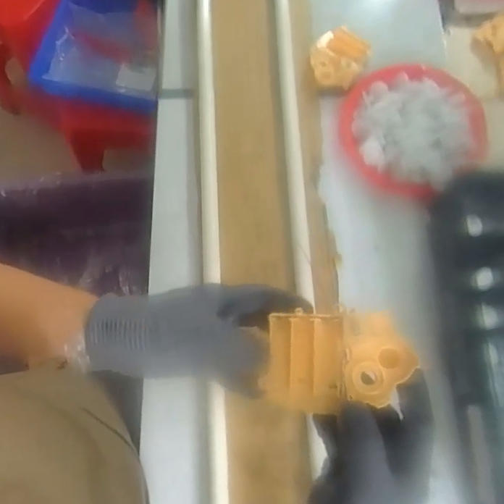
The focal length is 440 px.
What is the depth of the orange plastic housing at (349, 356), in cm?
30.7
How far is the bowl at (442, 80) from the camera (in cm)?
56.5
